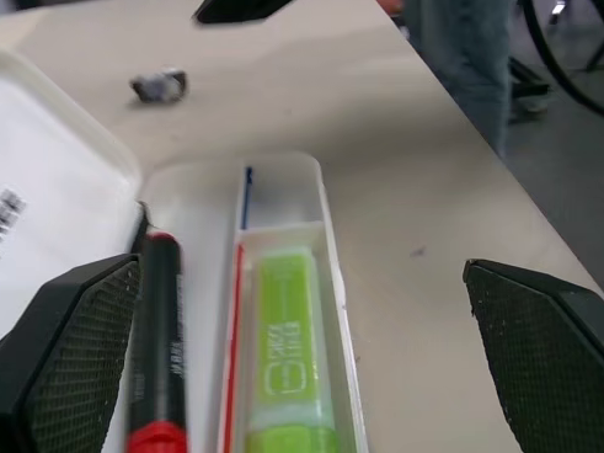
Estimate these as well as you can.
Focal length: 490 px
3D dist the small grey scrap at <159, 85> to the red marker at <156, 415> (m): 0.257
the small grey scrap at <159, 85> z distance from camera (m): 0.339
lens-to-red marker at <156, 415> distance (m): 0.144
dist the spot at <60, 159> to the spot at <432, 102> (m): 0.219
the spot at <362, 377> depth value (m): 0.158
distance between the spot at <429, 99> and the spot at <220, 309> (m): 0.201
nearer item, the spot at <277, 88> vs the spot at <60, 159>: spot at <60, 159>
